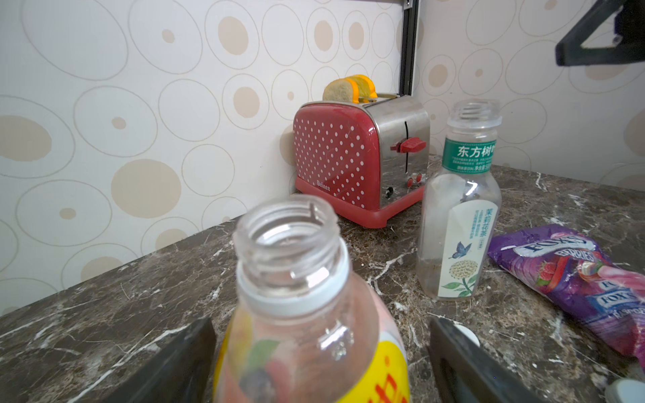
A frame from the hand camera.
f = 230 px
Question: The bottle at (462,195) left of the gripper? Answer in JSON.
Answer: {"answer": false}

Question: depth of the yellow-red label at (381,387)
Report lengths in meters. Answer in JSON.
Answer: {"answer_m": 0.059}

Question: Vertical offset of the green label at (467,157) w.r.t. gripper axis, end-effector frame. Report lengths in meters. Answer in JSON. Use signs: + is up.
Answer: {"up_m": 0.029}

Question: What is the depth gap between the gripper fingertips and the green label at (467,157), along the approach direction only (meters)? Answer in JSON.
Answer: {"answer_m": 0.136}

Question: Quick check: fingertips to the bottle at (462,195), along the approach axis, how far (meters)? Answer in JSON.
Answer: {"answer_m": 0.128}

Question: So is the green label at (467,157) left of the fingers, or right of them? Answer in JSON.
Answer: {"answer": "right"}

